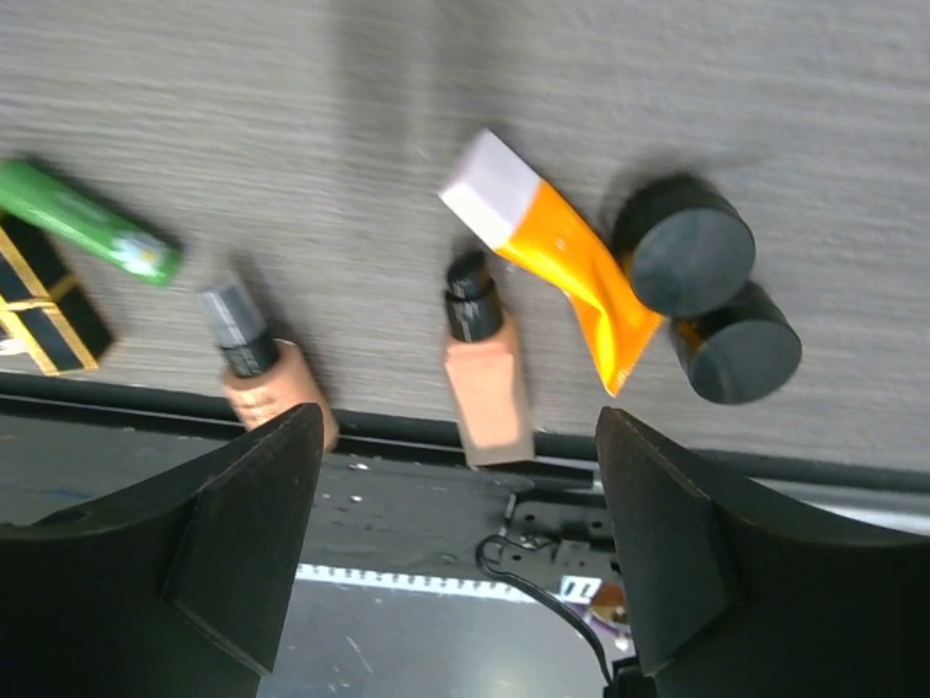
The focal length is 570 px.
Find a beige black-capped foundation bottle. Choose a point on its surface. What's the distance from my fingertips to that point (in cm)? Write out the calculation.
Where the fingertips would meet: pixel (456, 417), depth ≈ 14.9 cm
Beige black-capped foundation bottle: pixel (266, 377), depth ≈ 24.6 cm
Ahead = object depth − fingertip depth = 24.6 − 14.9 = 9.7 cm
Right of the fingertips ≈ -8.4 cm
Down from the fingertips ≈ -0.5 cm
Straight-line distance = √(ahead² + right² + down²) = √(9.7² + (-8.4)² + (-0.5)²) = 12.8 cm
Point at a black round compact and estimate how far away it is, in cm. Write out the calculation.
Location: (683, 246)
Edge pixels: (649, 185), (717, 305)
Span in pixels = √((717 − 649)² + (305 − 185)²) = 138 px
True span ≈ 5.3 cm
Distance = focal length × true span ÷ span in pixels = 570 × 5.3 ÷ 138 = 21.9 cm
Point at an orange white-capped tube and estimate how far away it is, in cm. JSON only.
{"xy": [496, 192], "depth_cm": 20.1}
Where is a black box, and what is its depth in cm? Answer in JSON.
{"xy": [47, 311], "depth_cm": 23.8}
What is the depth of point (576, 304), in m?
0.228
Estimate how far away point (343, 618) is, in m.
0.414
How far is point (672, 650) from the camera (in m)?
0.095
